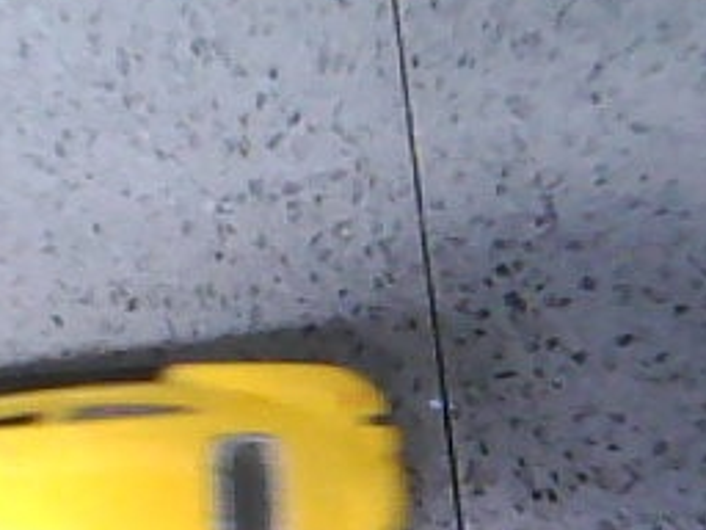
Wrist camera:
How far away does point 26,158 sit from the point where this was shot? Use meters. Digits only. 0.226
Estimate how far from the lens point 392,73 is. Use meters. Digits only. 0.224
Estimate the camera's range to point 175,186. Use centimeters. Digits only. 22.5
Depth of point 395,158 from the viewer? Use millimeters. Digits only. 223
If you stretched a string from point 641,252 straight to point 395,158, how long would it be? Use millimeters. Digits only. 42
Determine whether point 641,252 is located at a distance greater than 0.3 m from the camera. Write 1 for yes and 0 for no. 0
